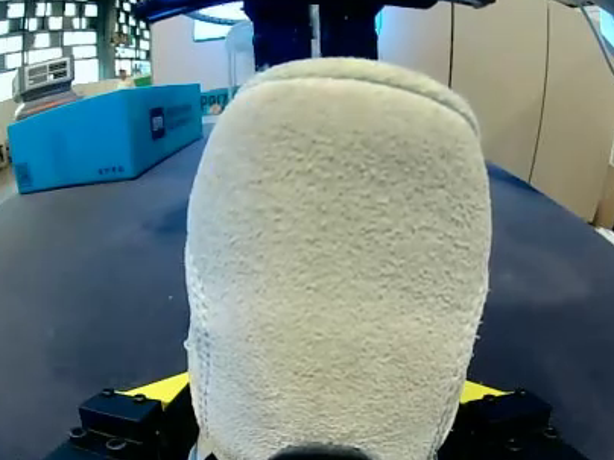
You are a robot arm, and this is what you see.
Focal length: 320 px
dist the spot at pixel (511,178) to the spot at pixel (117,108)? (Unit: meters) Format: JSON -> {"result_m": 0.65}
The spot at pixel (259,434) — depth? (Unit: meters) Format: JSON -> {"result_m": 0.06}
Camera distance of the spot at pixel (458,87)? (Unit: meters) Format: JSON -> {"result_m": 1.91}
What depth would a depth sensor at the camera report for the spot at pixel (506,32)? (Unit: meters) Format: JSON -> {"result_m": 1.64}
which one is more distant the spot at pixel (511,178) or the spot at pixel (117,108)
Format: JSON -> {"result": "spot at pixel (511,178)"}
